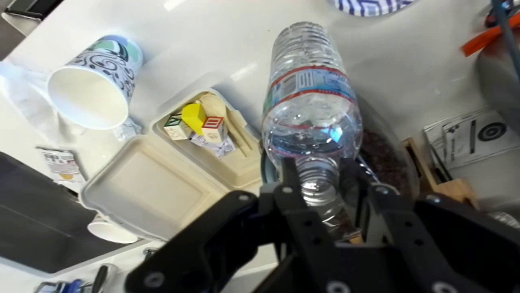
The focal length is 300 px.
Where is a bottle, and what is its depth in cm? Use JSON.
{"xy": [311, 125], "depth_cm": 18.0}
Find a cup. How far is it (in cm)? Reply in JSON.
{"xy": [91, 84], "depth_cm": 34.7}
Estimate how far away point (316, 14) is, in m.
0.38
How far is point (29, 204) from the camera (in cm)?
96.0
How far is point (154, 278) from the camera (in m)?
0.08
